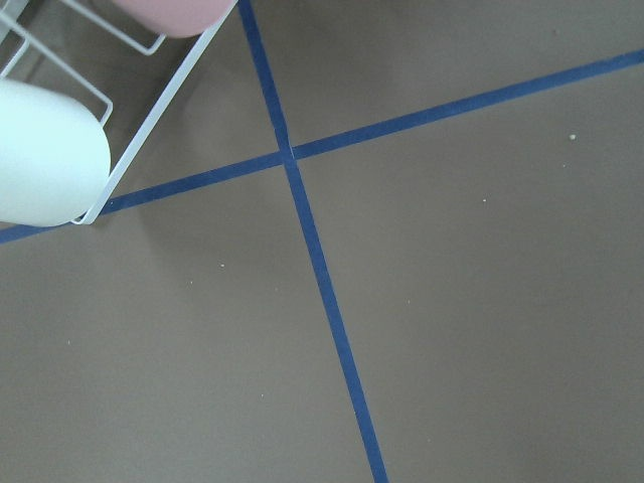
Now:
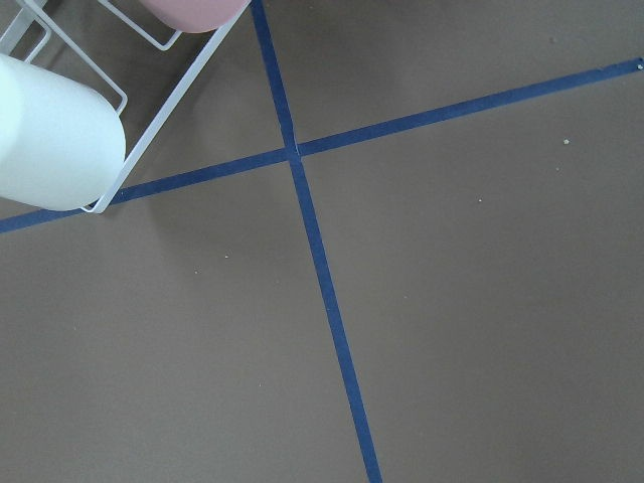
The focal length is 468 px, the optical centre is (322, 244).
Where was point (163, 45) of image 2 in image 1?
[147, 50]
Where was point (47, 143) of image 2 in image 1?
[25, 162]
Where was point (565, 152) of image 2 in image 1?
[571, 148]
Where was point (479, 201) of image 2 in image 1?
[482, 202]
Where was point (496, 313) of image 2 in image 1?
[502, 316]
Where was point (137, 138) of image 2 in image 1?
[125, 145]
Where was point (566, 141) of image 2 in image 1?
[572, 136]
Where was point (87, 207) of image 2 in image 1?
[76, 220]
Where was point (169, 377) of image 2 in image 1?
[168, 391]
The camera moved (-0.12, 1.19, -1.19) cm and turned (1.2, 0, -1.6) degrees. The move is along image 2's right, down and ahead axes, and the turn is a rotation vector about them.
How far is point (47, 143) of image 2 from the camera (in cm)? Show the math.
Match in image 1: (25, 162)
Lens distortion: small
Without the rotation = (25, 162) rotated by (-1.2, 0, 1.6) degrees = (28, 164)
Disparity in y = 164 - 143 = 21 px
Pixels from centre = 164 - 244 = -80 px
Depth = (focal length * move down - pixels from centre * move ahead) / disparity = (468 * 1.19 - (-80) * (-1.19)) / 21 = (556.92 - 95.2) / 21 = 461.72 / 21 = 22.0 cm
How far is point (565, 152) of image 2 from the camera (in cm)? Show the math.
Match in image 1: (571, 148)
Lens distortion: small
Without the rotation = (571, 148) rotated by (-1.2, 0, 1.6) degrees = (572, 165)
Disparity in y = 165 - 152 = 13 px
Pixels from centre = 165 - 244 = -79 px
Depth = (focal length * move down - pixels from centre * move ahead) / disparity = (468 * 1.19 - (-79) * (-1.19)) / 13 = (556.92 - 94.01) / 13 = 462.91 / 13 = 35.6 cm
